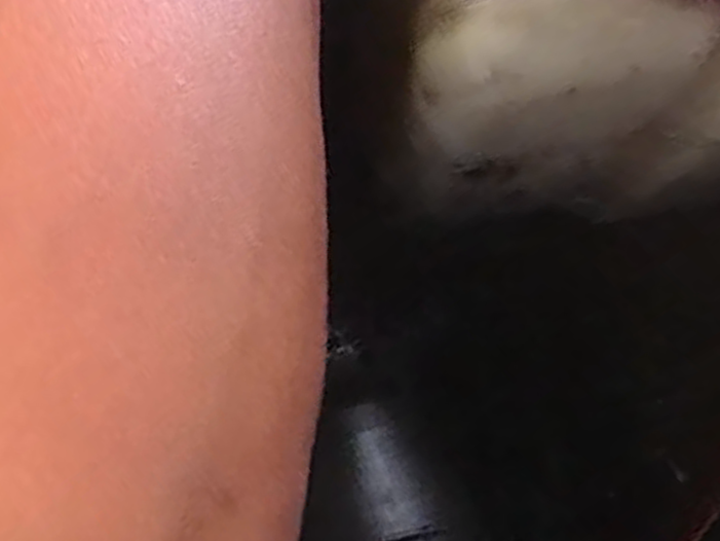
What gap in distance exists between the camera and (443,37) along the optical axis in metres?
0.223

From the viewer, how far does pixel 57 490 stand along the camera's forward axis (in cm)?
10.0

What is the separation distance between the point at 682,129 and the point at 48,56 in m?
0.227

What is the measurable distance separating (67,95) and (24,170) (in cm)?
1.1

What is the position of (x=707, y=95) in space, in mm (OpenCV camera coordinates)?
(106, -54, 257)

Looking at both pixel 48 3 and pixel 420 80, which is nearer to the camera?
pixel 48 3

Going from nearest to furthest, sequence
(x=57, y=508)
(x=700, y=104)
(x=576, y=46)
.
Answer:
(x=57, y=508) < (x=576, y=46) < (x=700, y=104)

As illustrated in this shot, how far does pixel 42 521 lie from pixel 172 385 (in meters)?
0.023

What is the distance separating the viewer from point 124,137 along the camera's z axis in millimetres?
105

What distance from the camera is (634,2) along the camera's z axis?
8.74 inches

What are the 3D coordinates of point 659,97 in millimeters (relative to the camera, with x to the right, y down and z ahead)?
(89, -52, 250)

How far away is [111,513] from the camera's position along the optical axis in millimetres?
103

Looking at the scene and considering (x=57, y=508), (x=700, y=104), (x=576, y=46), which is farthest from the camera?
(x=700, y=104)

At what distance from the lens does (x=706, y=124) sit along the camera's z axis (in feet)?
0.903

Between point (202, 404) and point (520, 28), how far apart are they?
14.8cm

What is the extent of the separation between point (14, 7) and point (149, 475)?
65 mm

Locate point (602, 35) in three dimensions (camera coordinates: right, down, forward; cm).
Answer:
(6.4, -6.3, 22.2)

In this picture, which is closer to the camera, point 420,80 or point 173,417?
point 173,417

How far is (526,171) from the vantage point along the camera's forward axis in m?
0.291

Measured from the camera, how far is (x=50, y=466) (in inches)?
3.93

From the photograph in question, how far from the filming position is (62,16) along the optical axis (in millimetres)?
106
